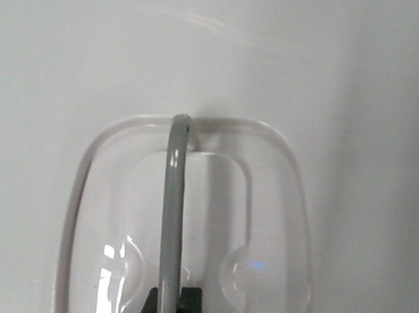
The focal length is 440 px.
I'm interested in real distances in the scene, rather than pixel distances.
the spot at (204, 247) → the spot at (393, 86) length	117 millimetres
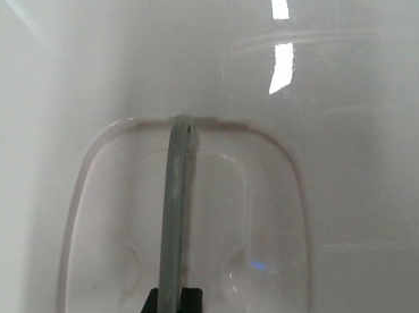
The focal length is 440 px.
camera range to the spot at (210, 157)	213 millimetres
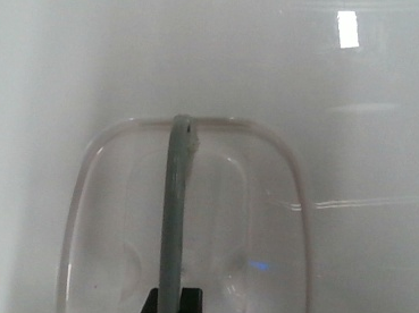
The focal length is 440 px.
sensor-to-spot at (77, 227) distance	212 millimetres
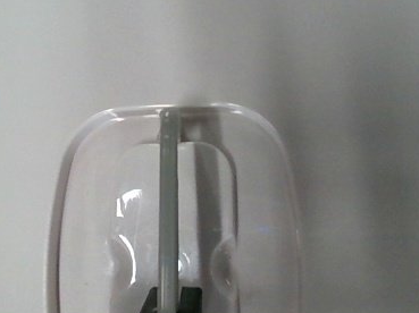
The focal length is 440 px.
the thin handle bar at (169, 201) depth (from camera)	172 millimetres
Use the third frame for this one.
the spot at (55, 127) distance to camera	213 millimetres
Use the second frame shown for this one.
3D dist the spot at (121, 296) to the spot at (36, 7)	142 millimetres
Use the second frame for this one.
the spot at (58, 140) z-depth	210 millimetres
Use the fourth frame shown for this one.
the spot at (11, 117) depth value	232 millimetres
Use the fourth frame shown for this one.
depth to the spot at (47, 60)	236 millimetres
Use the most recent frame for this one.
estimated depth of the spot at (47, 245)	220 millimetres
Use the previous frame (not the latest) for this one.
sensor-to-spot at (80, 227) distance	212 millimetres
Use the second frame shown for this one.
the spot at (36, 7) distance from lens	206 millimetres
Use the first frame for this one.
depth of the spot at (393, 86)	210 millimetres
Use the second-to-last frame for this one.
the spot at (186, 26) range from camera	217 millimetres
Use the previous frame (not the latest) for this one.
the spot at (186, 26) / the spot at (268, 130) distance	65 millimetres
